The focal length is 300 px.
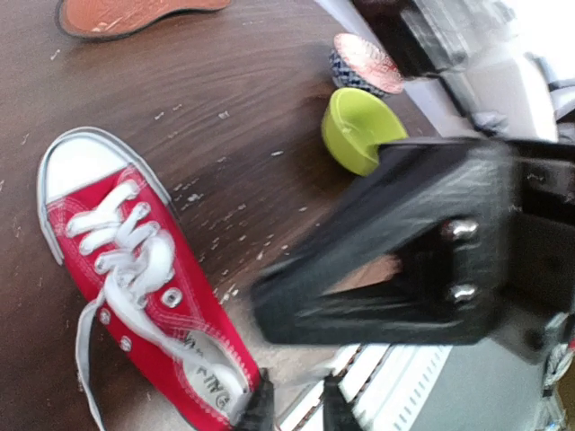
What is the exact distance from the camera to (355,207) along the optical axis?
87 mm

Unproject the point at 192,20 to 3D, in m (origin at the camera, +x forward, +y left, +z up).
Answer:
(0.324, 0.136, 0.272)

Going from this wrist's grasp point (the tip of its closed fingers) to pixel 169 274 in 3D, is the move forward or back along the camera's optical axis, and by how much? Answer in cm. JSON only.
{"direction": "forward", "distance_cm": 6.5}

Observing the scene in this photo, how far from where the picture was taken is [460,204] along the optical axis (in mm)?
72

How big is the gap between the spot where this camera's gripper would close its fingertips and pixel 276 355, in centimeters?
14.9

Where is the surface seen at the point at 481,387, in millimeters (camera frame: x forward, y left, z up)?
(331, -263, -230)

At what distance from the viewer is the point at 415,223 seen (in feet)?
0.241

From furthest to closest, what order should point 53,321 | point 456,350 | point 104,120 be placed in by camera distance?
point 456,350, point 104,120, point 53,321

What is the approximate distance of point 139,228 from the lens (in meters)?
0.167

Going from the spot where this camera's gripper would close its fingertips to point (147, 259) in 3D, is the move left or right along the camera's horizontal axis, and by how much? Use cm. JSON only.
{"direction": "left", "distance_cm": 8.4}

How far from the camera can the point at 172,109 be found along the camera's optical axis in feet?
0.868

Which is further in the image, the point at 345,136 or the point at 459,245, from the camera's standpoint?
the point at 345,136

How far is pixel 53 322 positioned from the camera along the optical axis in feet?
0.516

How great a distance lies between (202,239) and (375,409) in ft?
0.743

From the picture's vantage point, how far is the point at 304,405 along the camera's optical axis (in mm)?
224

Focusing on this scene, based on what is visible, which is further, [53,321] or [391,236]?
[53,321]

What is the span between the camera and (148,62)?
0.883ft

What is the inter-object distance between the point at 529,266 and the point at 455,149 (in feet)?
0.144

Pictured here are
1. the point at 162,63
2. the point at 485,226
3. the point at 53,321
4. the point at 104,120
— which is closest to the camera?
the point at 485,226

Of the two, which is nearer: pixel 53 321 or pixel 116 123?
pixel 53 321

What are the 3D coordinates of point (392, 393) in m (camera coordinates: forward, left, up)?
(0.264, -0.098, -0.171)

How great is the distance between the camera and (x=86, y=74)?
22.9 cm

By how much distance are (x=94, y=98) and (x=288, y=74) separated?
0.796ft

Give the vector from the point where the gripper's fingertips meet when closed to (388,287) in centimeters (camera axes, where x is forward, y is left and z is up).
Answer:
(0.5, -3.1, 3.2)

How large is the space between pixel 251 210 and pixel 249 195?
0.050 feet

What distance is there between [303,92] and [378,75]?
0.140 meters

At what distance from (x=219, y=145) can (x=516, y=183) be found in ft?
0.829
